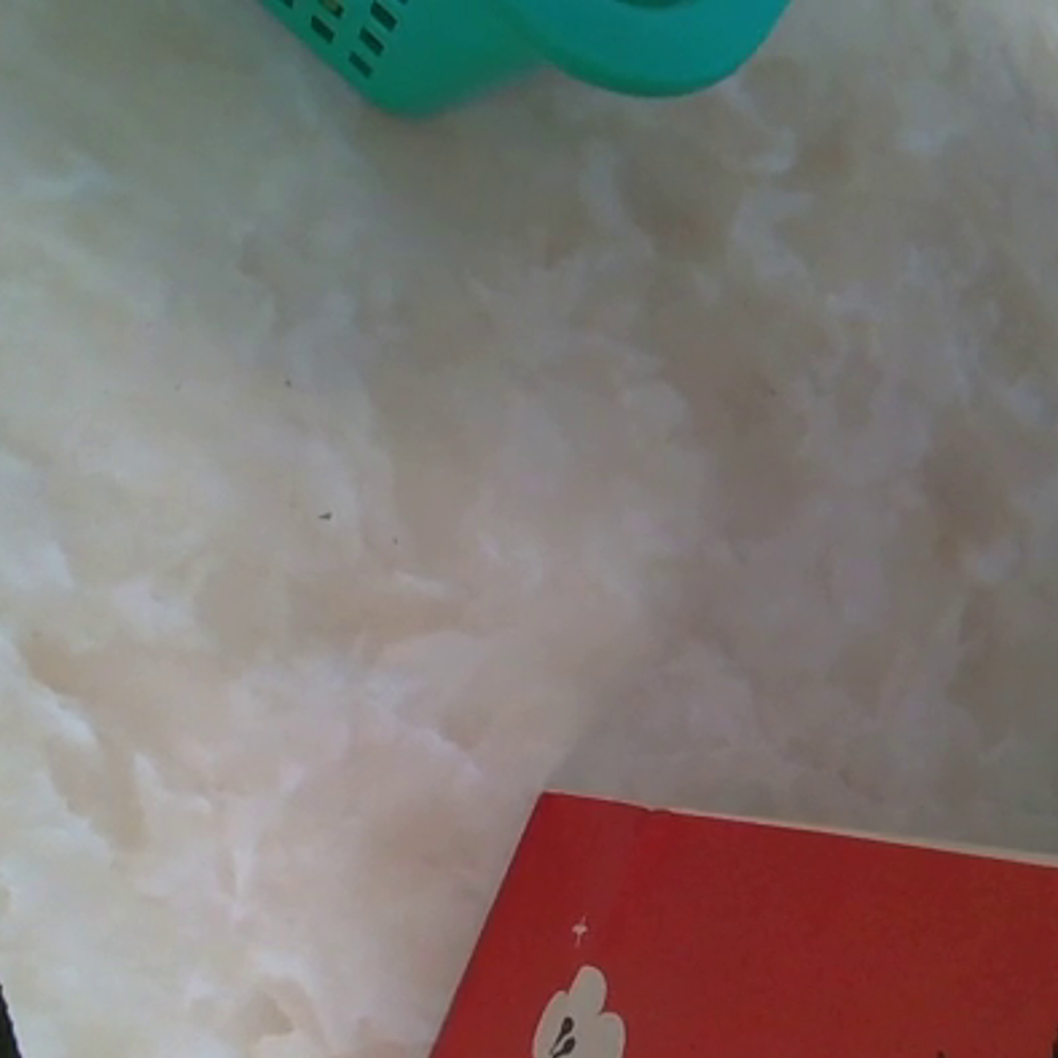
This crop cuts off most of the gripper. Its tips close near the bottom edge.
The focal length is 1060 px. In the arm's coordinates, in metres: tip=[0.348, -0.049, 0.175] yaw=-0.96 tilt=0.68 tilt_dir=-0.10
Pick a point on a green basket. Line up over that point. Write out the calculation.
Green basket: pixel (414, 55)
Going straight down, the gripper lands at: (195, 831)
Offset right in the picture ~ 0.033 m
Offset up in the picture ~ 0.165 m
Picture right, in the arm's axes = (cos(yaw), sin(yaw)) = (cos(-0.96), sin(-0.96)) = (0.574, -0.819)
Picture up, in the arm's axes = (-sin(yaw), cos(yaw)) = (0.819, 0.574)
Move = offset right * picture right + offset up * picture up = 0.033 * (0.574, -0.819) + 0.165 * (0.819, 0.574) = (0.154, 0.068) m
New position = tip + move = (0.348, -0.049) + (0.154, 0.068) = (0.502, 0.019) m
Length of the move = sqrt(0.154**2 + 0.068**2) = 0.168 m
Lined up to begin with (within 0.02 m)? 0.168 >= 0.02, so no
